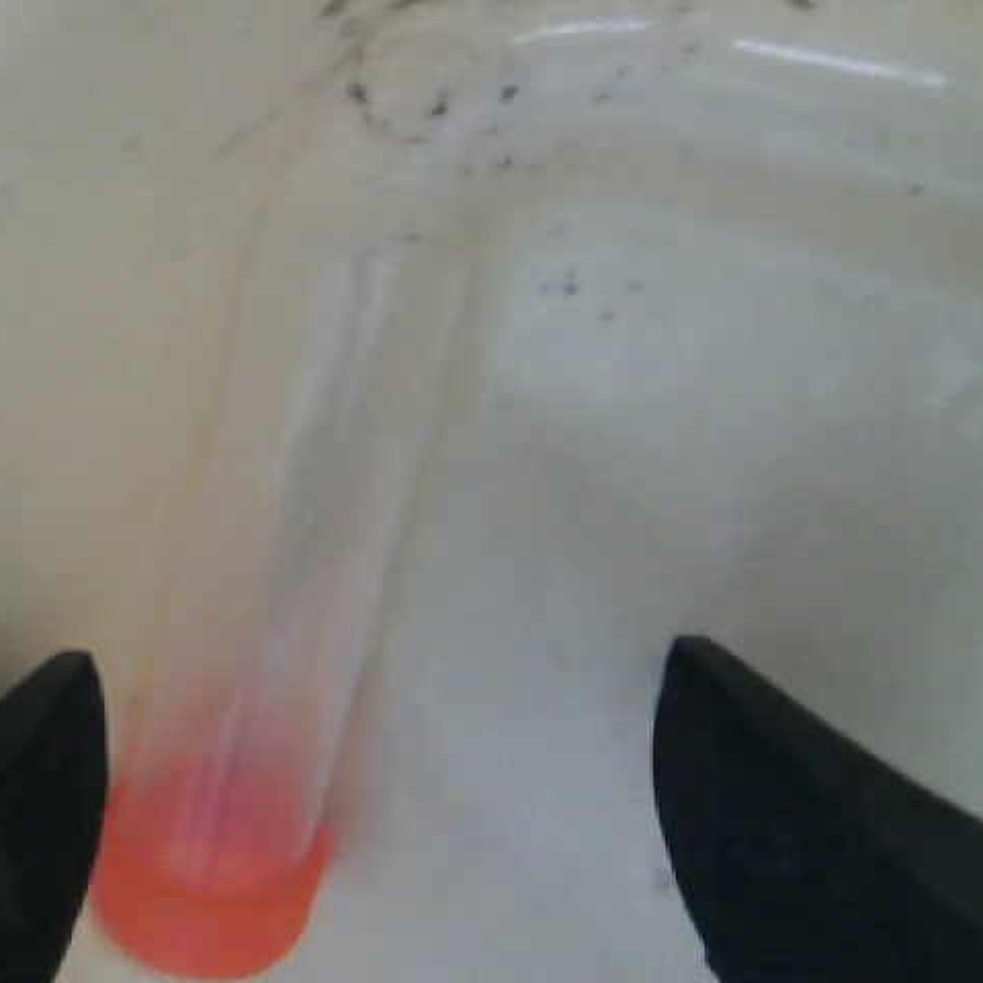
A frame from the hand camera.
Is the orange-red cap at [211, 879] at a distance of less than 6.4 cm from the tips of the gripper fingers? (Y/N)
Y

